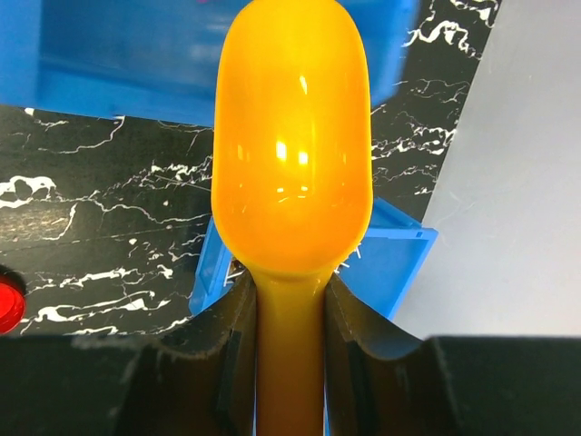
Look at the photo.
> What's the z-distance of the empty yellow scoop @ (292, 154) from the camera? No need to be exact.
11 cm
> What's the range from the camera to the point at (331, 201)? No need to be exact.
11 cm
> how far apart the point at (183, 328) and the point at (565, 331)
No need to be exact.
52 cm
